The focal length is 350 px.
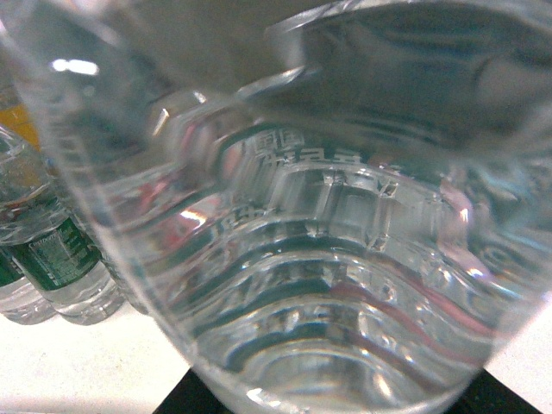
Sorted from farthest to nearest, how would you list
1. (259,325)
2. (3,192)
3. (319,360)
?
(3,192) > (259,325) > (319,360)

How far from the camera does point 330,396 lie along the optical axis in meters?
0.079

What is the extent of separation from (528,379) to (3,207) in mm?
378

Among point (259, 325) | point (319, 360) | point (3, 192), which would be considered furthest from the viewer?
point (3, 192)

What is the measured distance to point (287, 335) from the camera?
90mm

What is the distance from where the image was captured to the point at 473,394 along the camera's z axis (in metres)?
0.062

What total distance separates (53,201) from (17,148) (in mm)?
41

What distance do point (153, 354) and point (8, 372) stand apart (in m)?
0.127

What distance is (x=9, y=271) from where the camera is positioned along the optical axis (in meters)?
0.288

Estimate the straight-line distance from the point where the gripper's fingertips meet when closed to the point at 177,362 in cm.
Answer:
22.4

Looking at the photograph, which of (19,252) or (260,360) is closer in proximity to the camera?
(260,360)

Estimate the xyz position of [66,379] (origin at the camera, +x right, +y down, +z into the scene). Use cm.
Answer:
(-17.8, 13.5, 28.1)

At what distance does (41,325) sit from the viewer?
12.89 inches

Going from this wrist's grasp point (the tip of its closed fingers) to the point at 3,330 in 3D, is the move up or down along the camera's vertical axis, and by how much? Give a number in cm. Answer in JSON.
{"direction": "down", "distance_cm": 8.8}

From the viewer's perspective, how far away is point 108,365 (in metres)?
0.286

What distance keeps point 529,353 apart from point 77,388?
346mm

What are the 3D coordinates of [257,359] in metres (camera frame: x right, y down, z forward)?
(-0.008, 0.043, 0.102)

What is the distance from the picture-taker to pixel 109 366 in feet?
0.935

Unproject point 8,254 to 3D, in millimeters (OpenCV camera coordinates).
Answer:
(-206, 29, 256)

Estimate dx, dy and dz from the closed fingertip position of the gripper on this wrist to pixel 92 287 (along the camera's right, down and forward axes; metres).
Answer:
(-0.174, 0.040, 0.196)

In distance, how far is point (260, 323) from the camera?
137 mm

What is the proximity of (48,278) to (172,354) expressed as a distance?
0.115 metres

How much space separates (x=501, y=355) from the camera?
25.2 cm

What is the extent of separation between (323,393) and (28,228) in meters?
0.253
